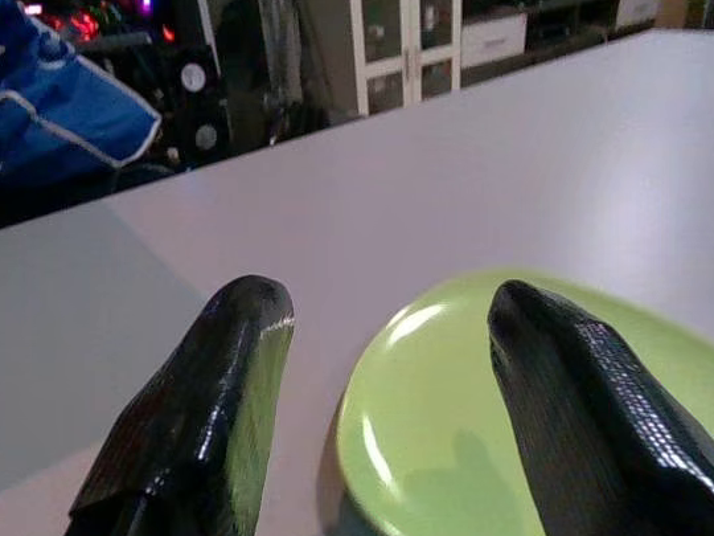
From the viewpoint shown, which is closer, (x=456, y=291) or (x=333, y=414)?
(x=333, y=414)

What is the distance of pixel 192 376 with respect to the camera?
69 mm

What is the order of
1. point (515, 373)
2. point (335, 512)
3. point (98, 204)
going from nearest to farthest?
point (515, 373), point (335, 512), point (98, 204)

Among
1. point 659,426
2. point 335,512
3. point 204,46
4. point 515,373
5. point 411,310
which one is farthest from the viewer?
point 204,46

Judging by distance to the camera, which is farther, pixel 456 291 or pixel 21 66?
pixel 21 66

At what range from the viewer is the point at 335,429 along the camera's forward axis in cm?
27.3

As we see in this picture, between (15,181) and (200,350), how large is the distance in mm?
706

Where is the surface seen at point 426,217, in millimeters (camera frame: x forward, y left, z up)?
(481, -62, 45)

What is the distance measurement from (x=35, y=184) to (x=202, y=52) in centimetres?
42.0

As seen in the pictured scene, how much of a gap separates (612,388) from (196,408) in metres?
0.051

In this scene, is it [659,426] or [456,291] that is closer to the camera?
[659,426]

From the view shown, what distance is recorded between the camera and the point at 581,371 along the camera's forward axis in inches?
2.77

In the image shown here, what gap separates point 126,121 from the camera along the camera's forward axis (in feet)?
2.367

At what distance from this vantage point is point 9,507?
0.254 m

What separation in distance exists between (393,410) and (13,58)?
2.169 ft

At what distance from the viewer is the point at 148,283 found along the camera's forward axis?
422mm

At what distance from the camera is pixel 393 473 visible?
24.2 cm

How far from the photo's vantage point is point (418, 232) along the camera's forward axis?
45.8cm

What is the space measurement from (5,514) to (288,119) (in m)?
0.760

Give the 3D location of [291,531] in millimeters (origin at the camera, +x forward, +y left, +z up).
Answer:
(230, 28, -112)

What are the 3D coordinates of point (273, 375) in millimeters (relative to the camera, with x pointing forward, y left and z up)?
(89, 14, -18)

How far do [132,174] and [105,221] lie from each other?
0.224 meters

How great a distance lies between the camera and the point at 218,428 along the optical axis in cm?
6.3
